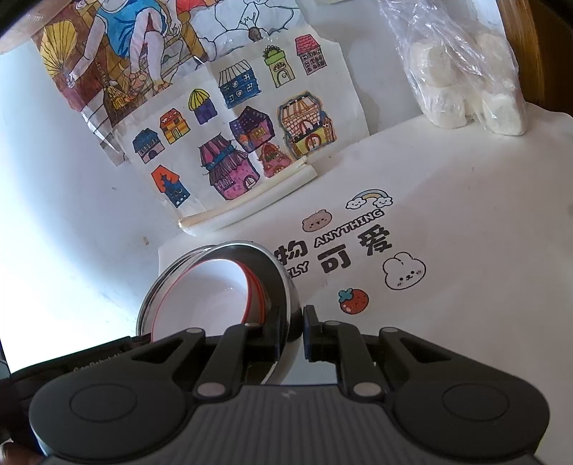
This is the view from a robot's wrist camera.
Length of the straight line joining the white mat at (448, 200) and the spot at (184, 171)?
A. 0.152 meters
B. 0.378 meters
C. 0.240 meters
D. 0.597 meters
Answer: B
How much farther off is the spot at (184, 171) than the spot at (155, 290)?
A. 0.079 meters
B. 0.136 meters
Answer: A
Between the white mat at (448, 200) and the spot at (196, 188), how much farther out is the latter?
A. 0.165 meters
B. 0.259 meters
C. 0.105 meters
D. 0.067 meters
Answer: A
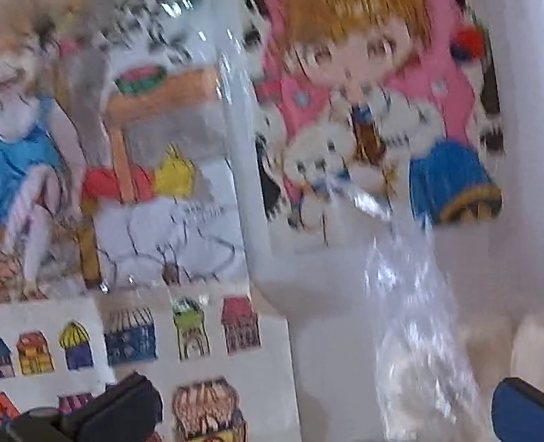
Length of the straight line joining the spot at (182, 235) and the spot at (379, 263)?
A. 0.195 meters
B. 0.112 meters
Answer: A
